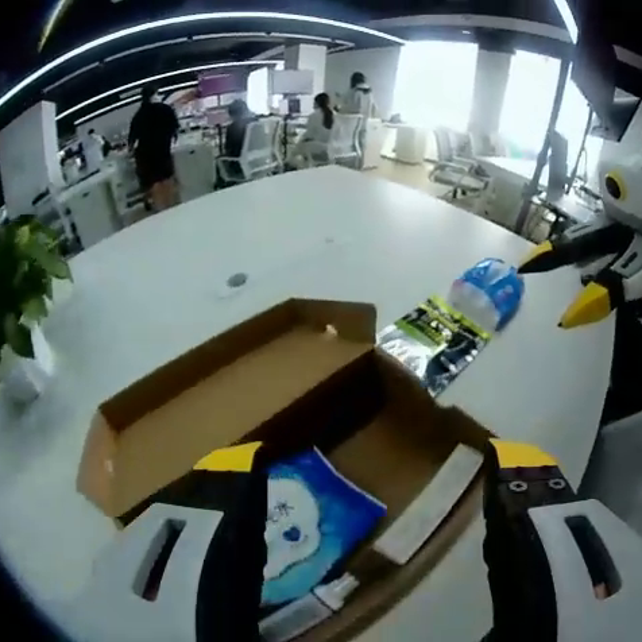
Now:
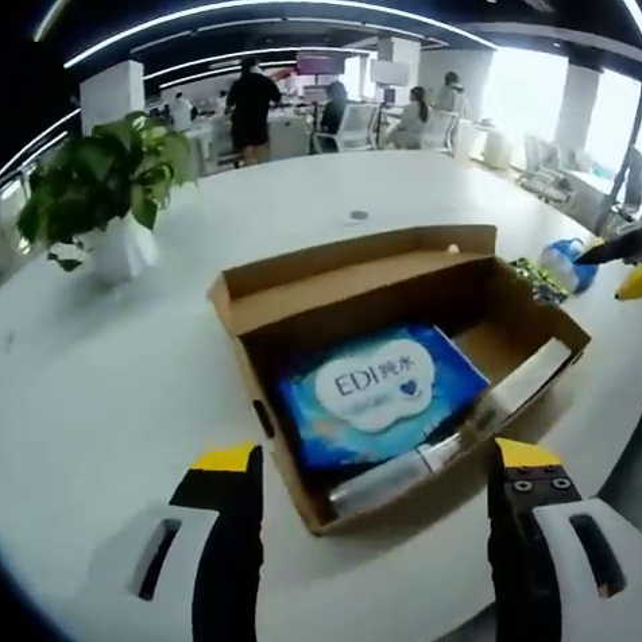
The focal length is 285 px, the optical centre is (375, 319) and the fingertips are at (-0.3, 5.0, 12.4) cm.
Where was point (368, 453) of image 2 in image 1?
[270, 597]
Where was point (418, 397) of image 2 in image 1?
[305, 541]
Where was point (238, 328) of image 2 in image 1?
[117, 504]
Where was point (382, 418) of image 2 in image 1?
[273, 566]
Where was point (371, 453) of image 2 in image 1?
[272, 597]
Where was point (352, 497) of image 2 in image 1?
[266, 633]
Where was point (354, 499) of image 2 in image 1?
[268, 635]
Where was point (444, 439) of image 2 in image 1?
[340, 575]
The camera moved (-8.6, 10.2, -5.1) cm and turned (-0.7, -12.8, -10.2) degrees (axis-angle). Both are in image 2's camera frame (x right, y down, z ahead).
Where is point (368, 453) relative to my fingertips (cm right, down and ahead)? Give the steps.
In image 1: (270, 597)
Lens distortion: too large to triangulate
Depth by eye ≈ 20.5 cm
Right of the camera ≈ -0.5 cm
Down from the camera ≈ 10.5 cm
From the fingertips = (right, down, depth) - fingertips = (-0.5, 10.5, 20.5) - (-0.3, 5.0, 12.4) = (-0.2, 5.5, 8.1) cm
Between the fingers? no
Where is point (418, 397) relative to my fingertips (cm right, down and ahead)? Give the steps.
In image 1: (305, 541)
Lens distortion: too large to triangulate
Depth by eye ≈ 24.1 cm
Right of the camera ≈ 3.7 cm
Down from the camera ≈ 6.8 cm
From the fingertips = (right, down, depth) - fingertips = (3.7, 6.8, 24.1) - (-0.3, 5.0, 12.4) = (4.0, 1.8, 11.7) cm
Between the fingers? no
